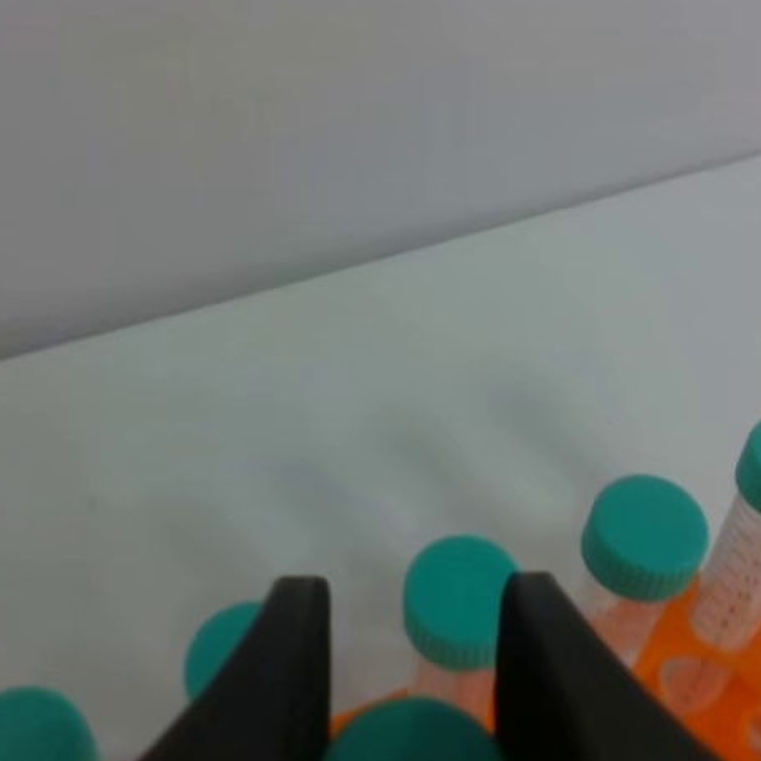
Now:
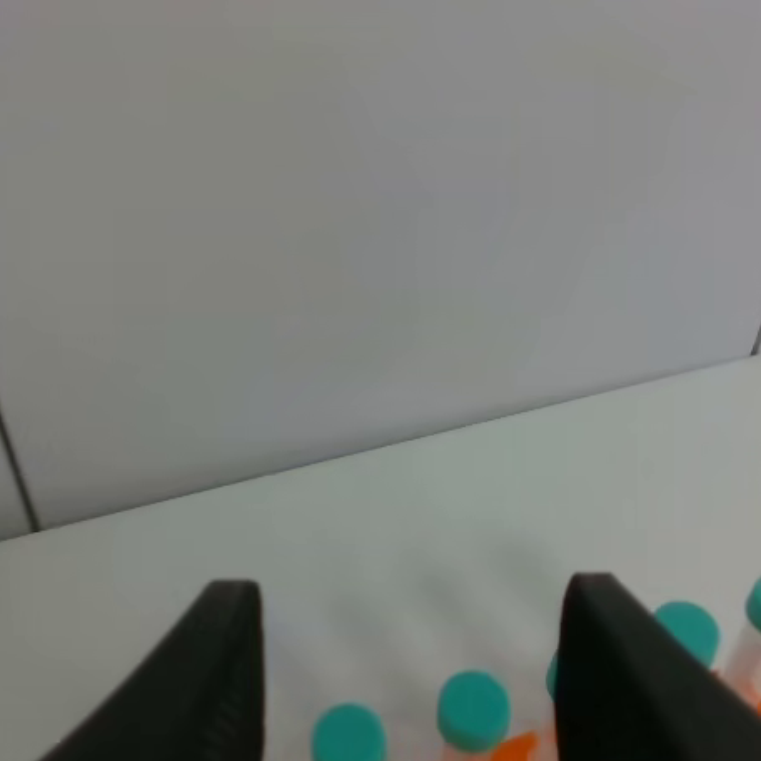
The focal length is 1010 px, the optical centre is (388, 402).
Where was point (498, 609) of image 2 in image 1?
[500, 464]
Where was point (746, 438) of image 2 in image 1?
out of view
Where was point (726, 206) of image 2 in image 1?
out of view
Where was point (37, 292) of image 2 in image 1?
out of view
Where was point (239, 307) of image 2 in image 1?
[116, 54]
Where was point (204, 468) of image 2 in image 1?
[103, 301]
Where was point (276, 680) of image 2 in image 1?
[199, 569]
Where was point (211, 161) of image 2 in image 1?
out of view
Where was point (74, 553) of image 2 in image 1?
out of view
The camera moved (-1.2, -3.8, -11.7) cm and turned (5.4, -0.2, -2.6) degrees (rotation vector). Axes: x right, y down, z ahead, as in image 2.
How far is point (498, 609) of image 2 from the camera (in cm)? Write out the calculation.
Same point in image 1: (500, 464)
Lens distortion: small
Corrected for the turn = (500, 464) rotated by (-5.4, 0.2, 2.6) degrees = (500, 566)
Parallax in y = 566 - 609 = -43 px
Pixels from centre = 566 - 402 = 164 px
Depth = (focal length * move down - pixels from centre * move ahead) / parallax = (1010 * (-3.8) - 164 * (-11.7)) / (-43) = (-3838 - (-1918.8)) / (-43) = -1919.2 / (-43) = 44.6 cm
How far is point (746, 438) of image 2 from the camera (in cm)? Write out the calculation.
Same point in image 1: out of view, so can't triangulate
Estimated depth: about 52.1 cm
